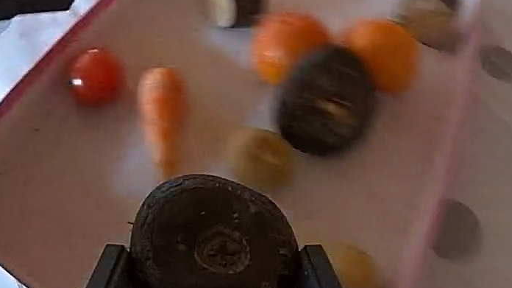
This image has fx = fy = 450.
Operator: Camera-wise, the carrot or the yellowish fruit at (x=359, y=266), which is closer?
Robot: The yellowish fruit.
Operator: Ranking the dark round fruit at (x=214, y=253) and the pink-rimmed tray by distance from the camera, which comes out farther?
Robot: The pink-rimmed tray.
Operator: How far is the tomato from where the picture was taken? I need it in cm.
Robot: 20.6 centimeters.
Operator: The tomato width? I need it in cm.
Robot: 2.8 centimeters.
